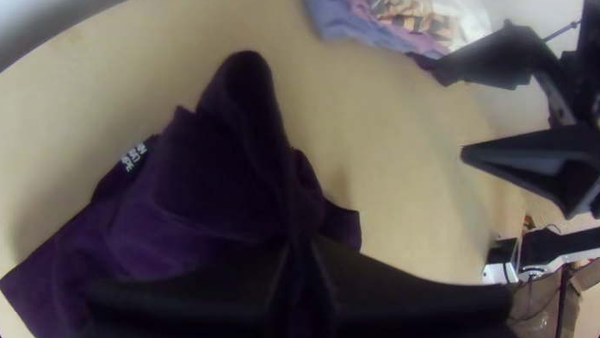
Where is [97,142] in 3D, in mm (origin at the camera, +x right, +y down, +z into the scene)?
(-189, -24, 231)

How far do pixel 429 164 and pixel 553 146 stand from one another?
0.33 metres

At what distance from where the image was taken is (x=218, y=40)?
315 mm

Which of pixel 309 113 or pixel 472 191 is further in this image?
pixel 472 191

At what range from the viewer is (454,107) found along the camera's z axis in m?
0.51

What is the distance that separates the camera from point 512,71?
178 millimetres

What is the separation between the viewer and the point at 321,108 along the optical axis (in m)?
0.36

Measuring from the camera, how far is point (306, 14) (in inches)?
15.43

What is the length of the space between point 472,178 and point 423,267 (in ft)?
0.72

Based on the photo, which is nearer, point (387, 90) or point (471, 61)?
point (471, 61)

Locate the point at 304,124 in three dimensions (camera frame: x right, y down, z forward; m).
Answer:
(0.005, -0.051, 0.340)

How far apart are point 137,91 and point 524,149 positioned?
1.044ft

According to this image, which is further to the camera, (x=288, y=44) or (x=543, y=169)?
(x=288, y=44)

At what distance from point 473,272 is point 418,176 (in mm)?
212

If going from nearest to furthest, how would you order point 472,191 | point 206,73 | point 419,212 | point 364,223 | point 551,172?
point 551,172 → point 206,73 → point 364,223 → point 419,212 → point 472,191

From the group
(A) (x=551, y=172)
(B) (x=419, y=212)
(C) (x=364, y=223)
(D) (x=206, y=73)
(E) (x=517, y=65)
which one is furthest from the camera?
(B) (x=419, y=212)

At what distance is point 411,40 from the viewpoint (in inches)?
16.75

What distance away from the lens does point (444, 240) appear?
16.10 inches

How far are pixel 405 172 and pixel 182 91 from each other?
305mm

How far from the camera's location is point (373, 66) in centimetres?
42.5

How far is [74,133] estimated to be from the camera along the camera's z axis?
22.1 centimetres

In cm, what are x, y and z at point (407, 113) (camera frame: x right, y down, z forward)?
(16.7, -8.6, 43.5)

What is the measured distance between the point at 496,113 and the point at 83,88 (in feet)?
2.60
